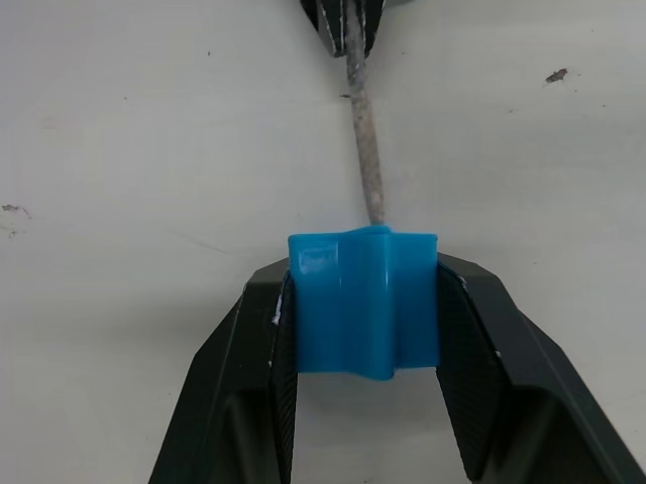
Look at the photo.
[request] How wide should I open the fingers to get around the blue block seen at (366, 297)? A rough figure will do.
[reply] 3 cm
